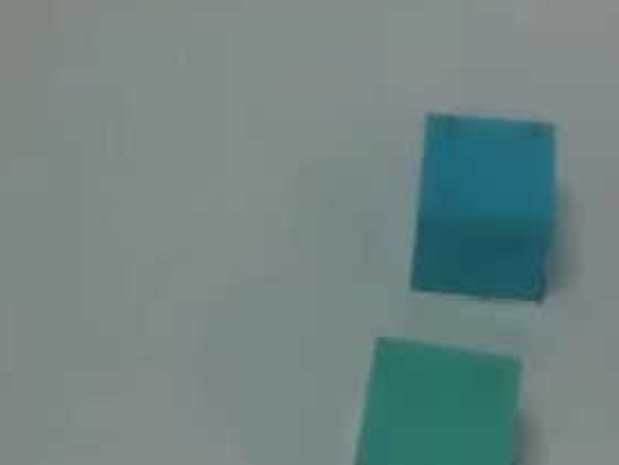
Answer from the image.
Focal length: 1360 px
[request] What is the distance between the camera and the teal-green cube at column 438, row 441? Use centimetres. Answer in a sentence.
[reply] From where the picture was taken, the teal-green cube at column 438, row 441 is about 35.9 centimetres away.
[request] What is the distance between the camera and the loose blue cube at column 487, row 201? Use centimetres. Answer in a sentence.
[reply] From where the picture was taken, the loose blue cube at column 487, row 201 is about 40.8 centimetres away.
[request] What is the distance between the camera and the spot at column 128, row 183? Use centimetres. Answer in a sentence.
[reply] From where the picture was taken, the spot at column 128, row 183 is about 46.3 centimetres away.
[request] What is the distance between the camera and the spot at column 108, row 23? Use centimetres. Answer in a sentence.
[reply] From where the picture was taken, the spot at column 108, row 23 is about 51.4 centimetres away.
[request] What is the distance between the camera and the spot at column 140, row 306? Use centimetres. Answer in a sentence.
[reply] From where the picture was taken, the spot at column 140, row 306 is about 43.1 centimetres away.
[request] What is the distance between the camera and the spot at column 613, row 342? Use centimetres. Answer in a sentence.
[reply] From where the picture was taken, the spot at column 613, row 342 is about 42.6 centimetres away.
